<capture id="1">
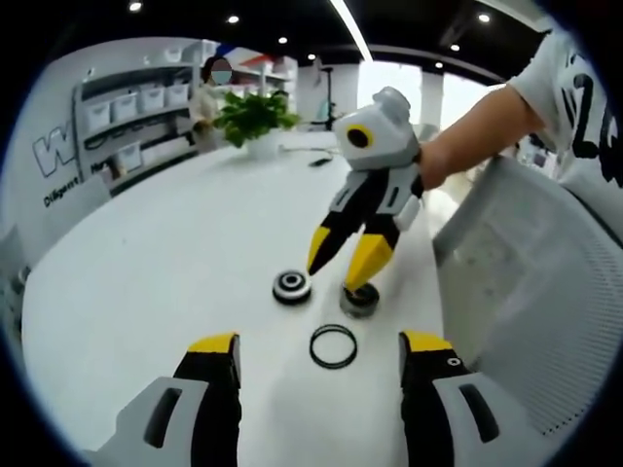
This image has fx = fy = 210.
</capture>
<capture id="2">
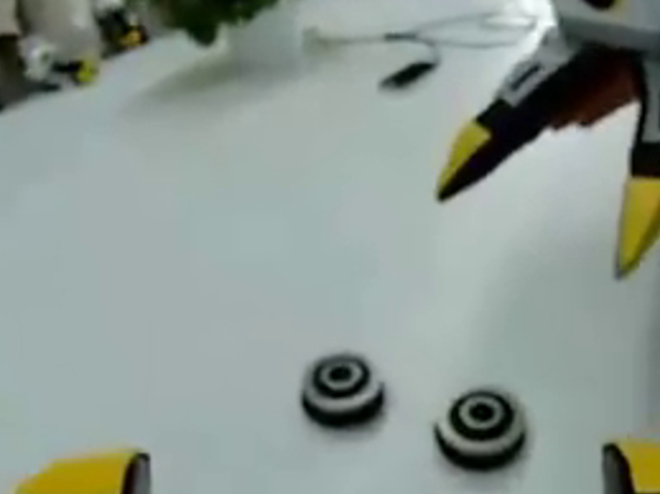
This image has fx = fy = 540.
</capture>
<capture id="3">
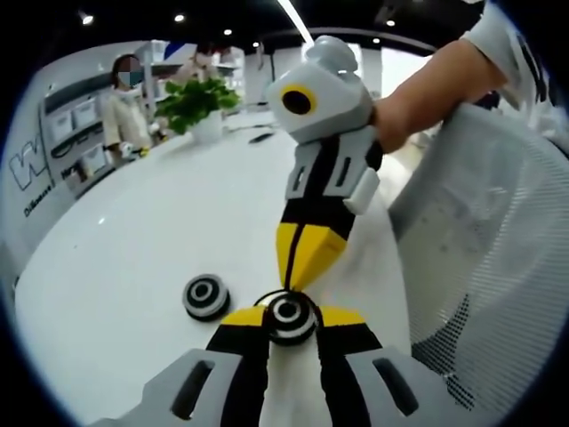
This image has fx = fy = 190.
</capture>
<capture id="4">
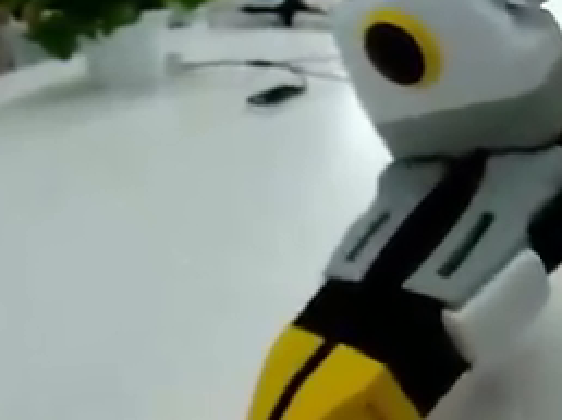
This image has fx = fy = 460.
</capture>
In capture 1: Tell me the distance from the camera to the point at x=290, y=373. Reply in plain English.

Looking through the camera, the point at x=290, y=373 is about 15.2 centimetres away.

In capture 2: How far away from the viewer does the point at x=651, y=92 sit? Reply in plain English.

The camera is separated from the point at x=651, y=92 by 23.8 centimetres.

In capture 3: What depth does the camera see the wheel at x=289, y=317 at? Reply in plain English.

Looking through the camera, the wheel at x=289, y=317 is about 11.8 centimetres away.

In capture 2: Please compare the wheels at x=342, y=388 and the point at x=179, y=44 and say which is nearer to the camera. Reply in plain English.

Comparing the wheels at x=342, y=388 and the point at x=179, y=44, the smaller distance from the camera belongs to the wheels at x=342, y=388.

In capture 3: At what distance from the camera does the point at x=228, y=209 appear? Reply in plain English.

The photo places the point at x=228, y=209 at a depth of 26.9 centimetres.

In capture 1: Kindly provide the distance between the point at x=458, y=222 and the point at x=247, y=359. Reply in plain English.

A straight line from the point at x=458, y=222 to the point at x=247, y=359 would be 34.4 centimetres long.

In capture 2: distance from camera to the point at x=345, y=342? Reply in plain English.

In camera coordinates, the point at x=345, y=342 has a depth of 32.3 centimetres.

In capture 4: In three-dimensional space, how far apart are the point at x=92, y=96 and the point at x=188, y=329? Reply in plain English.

A straight line from the point at x=92, y=96 to the point at x=188, y=329 would be 57.5 centimetres long.

